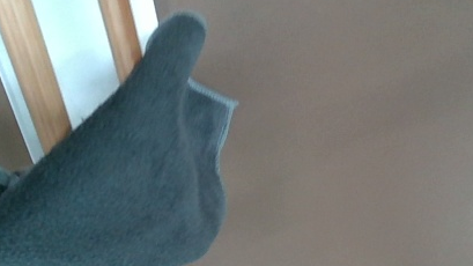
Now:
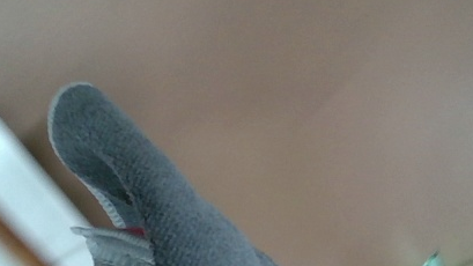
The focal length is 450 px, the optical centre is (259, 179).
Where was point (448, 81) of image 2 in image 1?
out of view
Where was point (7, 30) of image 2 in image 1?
out of view
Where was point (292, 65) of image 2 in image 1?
[432, 37]
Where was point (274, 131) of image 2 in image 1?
[388, 96]
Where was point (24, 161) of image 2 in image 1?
[151, 1]
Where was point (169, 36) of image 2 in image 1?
out of view
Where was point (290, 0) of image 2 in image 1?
out of view
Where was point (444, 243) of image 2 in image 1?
out of view
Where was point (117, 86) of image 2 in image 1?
out of view
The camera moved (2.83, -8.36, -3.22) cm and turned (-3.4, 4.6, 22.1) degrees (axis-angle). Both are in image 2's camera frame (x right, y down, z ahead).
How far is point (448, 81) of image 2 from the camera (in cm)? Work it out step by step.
Match in image 1: out of view, so can't triangulate
Estimated depth ≈ 56.9 cm
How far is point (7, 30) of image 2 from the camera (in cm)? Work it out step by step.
Match in image 1: out of view, so can't triangulate
Estimated depth ≈ 29.6 cm
